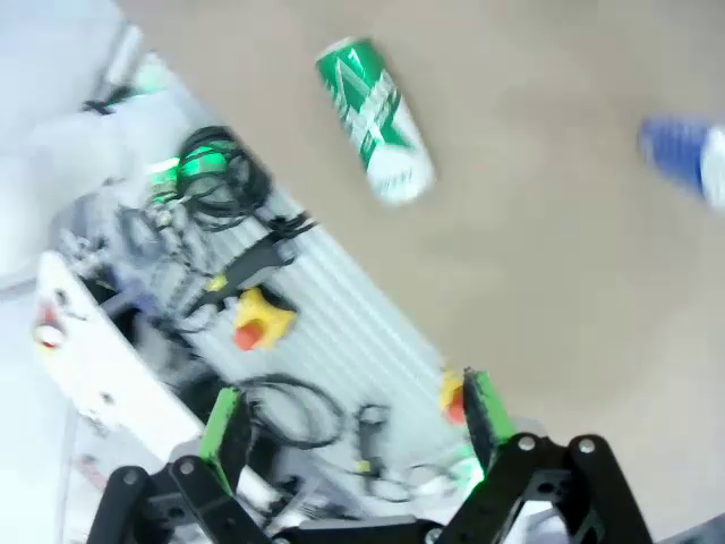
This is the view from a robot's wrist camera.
1. From this photo, how wide is the can at [370, 107]? Answer in centimeters.
5.0
2. Depth estimate for the can at [370, 107], please. Answer in centimeters.
28.0
